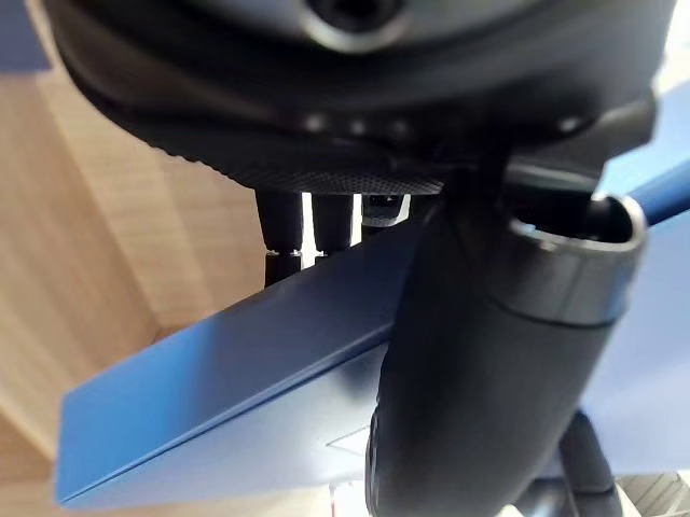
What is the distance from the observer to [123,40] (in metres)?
0.040

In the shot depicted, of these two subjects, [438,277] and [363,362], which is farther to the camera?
[363,362]

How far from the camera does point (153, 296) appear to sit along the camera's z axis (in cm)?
72.2

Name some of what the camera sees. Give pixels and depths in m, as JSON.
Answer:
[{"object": "folder", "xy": [216, 376], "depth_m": 0.097}]

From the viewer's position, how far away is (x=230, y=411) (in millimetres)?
90

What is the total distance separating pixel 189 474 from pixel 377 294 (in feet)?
0.315

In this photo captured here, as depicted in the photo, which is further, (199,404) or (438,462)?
(199,404)

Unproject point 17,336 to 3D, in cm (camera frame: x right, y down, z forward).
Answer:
(-44.7, 8.1, 41.6)

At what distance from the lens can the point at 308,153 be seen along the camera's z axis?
54mm

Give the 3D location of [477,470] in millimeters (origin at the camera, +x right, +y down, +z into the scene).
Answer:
(22, 36, 60)

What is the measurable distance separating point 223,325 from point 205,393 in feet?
0.067

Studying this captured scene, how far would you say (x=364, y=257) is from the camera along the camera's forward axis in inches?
3.72

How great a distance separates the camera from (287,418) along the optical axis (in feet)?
0.325

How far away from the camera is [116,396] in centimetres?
11.3

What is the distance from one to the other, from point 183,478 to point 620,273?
0.465ft

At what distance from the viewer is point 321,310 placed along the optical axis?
0.303ft

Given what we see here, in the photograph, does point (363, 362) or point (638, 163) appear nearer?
point (638, 163)
